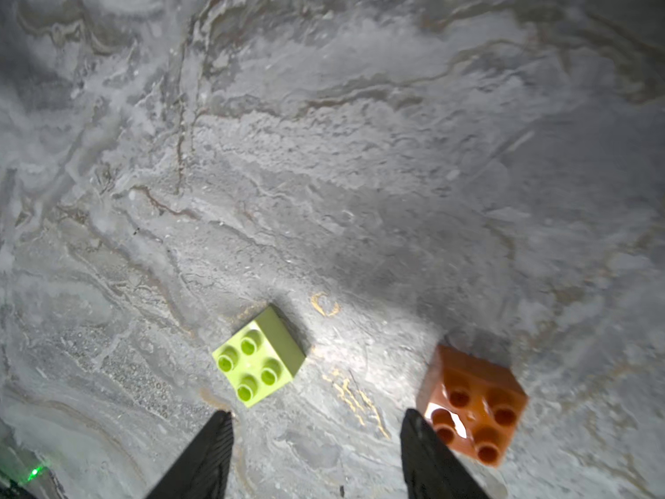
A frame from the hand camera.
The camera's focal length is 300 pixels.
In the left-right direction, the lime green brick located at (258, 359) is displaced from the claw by three centimetres to the left.
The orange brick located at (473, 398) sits six centimetres from the gripper's fingertips.
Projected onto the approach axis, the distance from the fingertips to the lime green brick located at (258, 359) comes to four centimetres.
